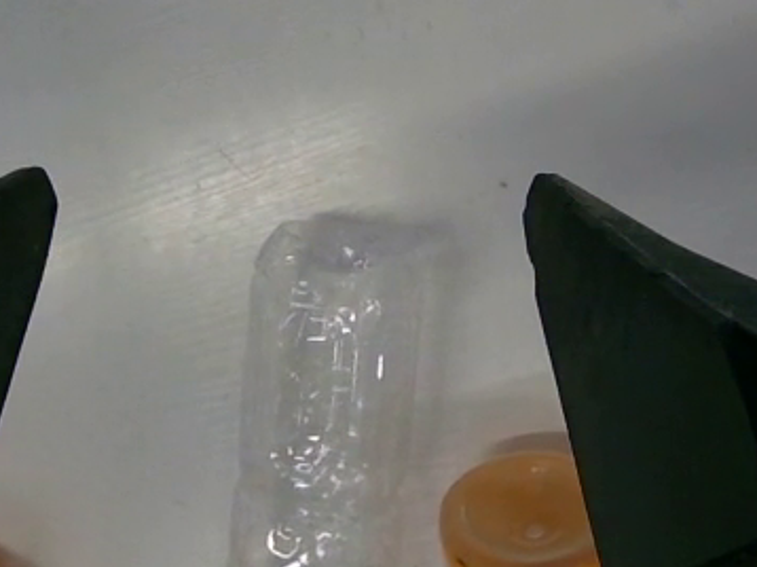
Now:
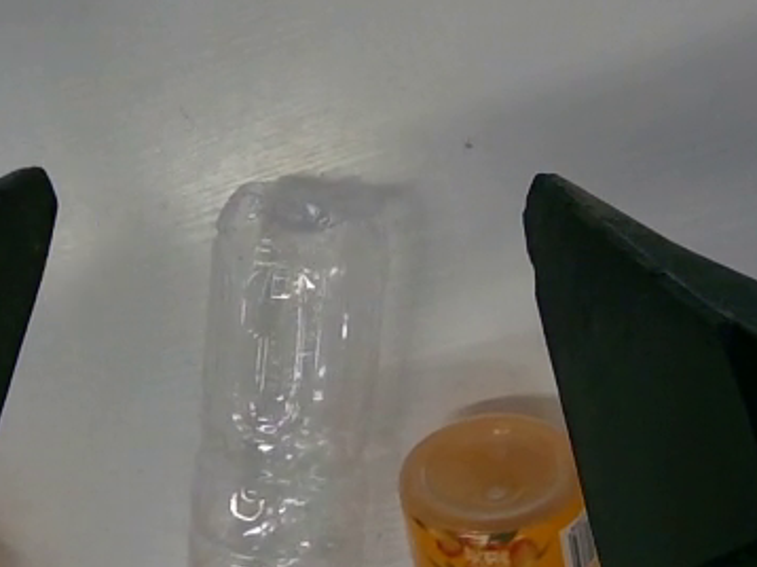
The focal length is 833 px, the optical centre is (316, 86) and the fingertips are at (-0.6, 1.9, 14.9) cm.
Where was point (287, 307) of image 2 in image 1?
[324, 348]
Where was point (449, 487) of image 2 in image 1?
[489, 526]
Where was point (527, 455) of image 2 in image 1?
[564, 494]
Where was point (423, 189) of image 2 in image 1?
[459, 228]
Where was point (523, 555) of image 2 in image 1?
out of view
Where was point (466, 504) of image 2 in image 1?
[506, 544]
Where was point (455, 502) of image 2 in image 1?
[496, 542]
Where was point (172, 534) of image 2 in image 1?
out of view
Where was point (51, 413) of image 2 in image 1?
[89, 446]
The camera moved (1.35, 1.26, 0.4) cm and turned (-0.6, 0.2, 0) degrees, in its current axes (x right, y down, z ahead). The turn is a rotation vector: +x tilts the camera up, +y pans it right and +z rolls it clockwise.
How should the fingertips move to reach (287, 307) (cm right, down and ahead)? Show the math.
Same point in image 1: (324, 348)
Lens distortion: small
Without the rotation = (324, 348) rotated by (0.6, -0.2, 0) degrees = (321, 338)
Disparity in x = 321 - 287 = 34 px
Pixels from centre = 321 - 316 = 5 px
Depth = (focal length × move right - pixels from centre × move ahead) / disparity = (833 × 1.35 - 5 × 0.4) / 34 = (1124.55 - 2) / 34 = 1122.55 / 34 = 33.0 cm
Right of the camera = (x - centre x) × depth / focal length = (287 - 316) × 33.0 / 833 = -1.1 cm
Down from the camera = (y - centre y) × depth / focal length = (307 - 86) × 33.0 / 833 = 8.8 cm
Offset = (right, down, depth) - fingertips = (-1.1, 8.8, 33.0) - (-0.6, 1.9, 14.9) = (-0.5, 6.9, 18.1) cm
Between the fingers? no
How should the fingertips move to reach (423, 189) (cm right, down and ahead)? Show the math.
Same point in image 1: (459, 228)
Lens distortion: small
Without the rotation = (459, 228) rotated by (0.6, -0.2, 0) degrees = (456, 219)
Disparity in x = 456 - 423 = 33 px
Pixels from centre = 456 - 316 = 140 px
Depth = (focal length × move right - pixels from centre × move ahead) / disparity = (833 × 1.35 - 140 × 0.4) / 33 = (1124.55 - 56) / 33 = 1068.55 / 33 = 32.4 cm
Right of the camera = (x - centre x) × depth / focal length = (423 - 316) × 32.4 / 833 = 4.2 cm
Down from the camera = (y - centre y) × depth / focal length = (189 - 86) × 32.4 / 833 = 4.0 cm
Offset = (right, down, depth) - fingertips = (4.2, 4.0, 32.4) - (-0.6, 1.9, 14.9) = (4.8, 2.1, 17.5) cm
Between the fingers? no
